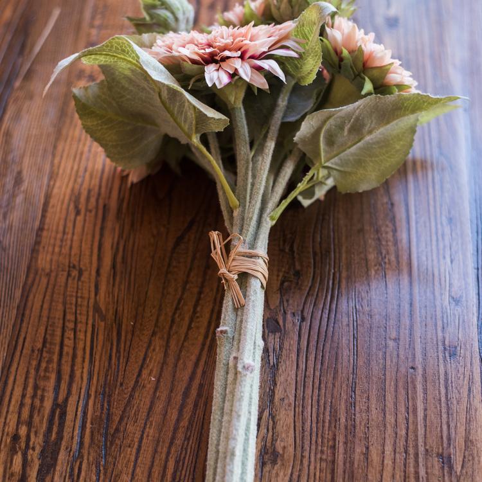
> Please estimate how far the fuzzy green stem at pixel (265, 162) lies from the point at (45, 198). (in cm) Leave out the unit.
19.5
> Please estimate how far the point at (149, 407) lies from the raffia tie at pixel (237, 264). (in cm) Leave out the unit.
11.3
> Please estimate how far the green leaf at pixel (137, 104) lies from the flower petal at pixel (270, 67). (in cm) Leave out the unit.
9.7
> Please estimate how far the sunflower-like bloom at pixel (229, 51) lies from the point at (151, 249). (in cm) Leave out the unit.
16.9
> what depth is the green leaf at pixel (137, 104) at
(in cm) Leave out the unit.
56.7
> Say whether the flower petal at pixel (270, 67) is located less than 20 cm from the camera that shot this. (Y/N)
N
